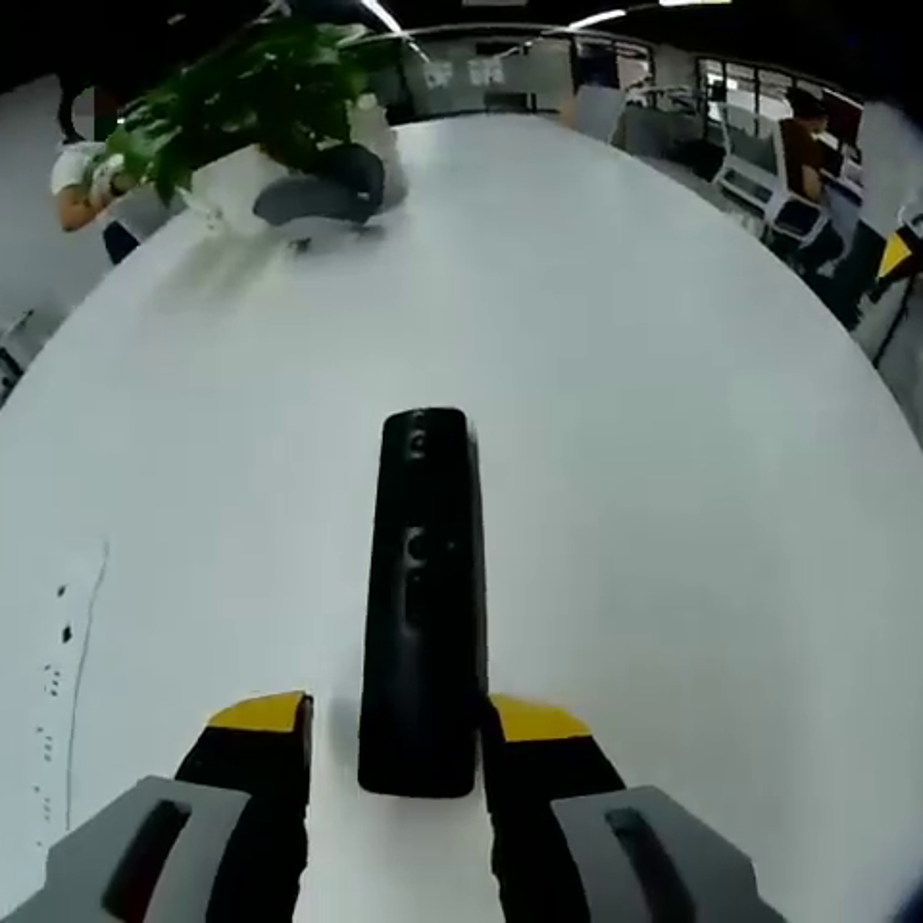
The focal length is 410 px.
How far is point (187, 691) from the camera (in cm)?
14.4
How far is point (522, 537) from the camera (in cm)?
15.1
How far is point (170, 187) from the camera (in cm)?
32.0
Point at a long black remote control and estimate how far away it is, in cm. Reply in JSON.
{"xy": [424, 681], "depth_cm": 12.1}
